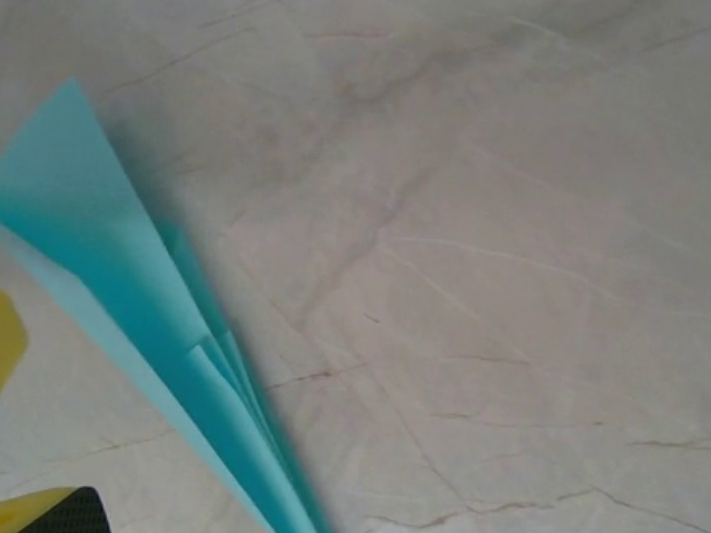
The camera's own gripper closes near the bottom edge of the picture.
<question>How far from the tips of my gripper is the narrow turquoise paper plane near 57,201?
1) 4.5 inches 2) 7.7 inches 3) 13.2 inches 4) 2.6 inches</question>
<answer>2) 7.7 inches</answer>
